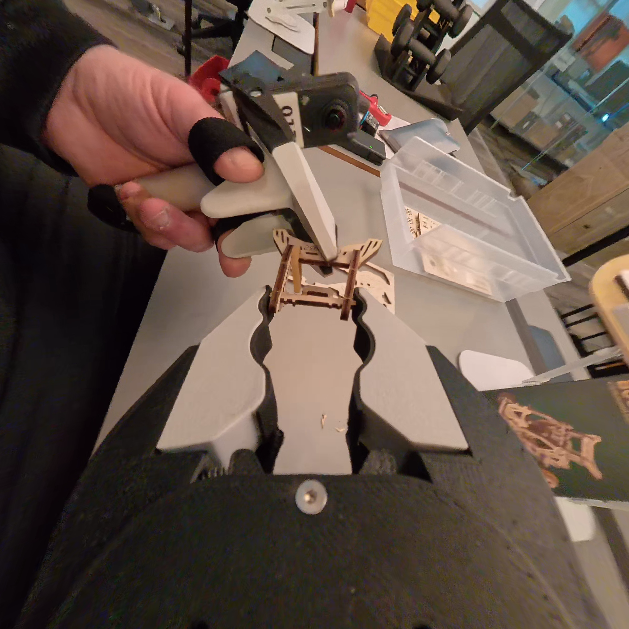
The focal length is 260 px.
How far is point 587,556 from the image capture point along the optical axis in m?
0.315

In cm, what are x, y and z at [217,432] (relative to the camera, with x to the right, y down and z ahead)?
(-2.4, 2.9, 6.4)

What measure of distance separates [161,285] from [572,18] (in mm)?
5863

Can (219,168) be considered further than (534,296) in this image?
No

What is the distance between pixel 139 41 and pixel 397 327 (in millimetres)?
2350

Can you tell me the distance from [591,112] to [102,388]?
20.582 feet

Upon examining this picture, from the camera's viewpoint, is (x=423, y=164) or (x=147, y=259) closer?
(x=147, y=259)

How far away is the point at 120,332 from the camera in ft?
0.738

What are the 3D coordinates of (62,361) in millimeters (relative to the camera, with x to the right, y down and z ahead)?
(-188, 35, 197)

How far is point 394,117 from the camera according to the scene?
71.9cm

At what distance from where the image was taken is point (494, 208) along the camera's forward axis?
0.548 meters

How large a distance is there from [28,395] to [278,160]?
8.90 inches

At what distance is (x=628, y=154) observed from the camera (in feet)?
7.394

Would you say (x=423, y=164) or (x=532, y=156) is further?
(x=532, y=156)

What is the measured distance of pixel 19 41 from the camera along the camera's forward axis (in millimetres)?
132

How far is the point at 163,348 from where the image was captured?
0.755ft

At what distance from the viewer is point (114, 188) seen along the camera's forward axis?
168 mm

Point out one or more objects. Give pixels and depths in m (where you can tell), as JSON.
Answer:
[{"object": "clear plastic tray", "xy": [459, 235]}, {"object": "cut plywood sheet", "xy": [377, 286], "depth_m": 0.380}, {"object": "dark model box", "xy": [561, 439], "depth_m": 0.234}, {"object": "grey table", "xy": [211, 272], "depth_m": 0.283}]
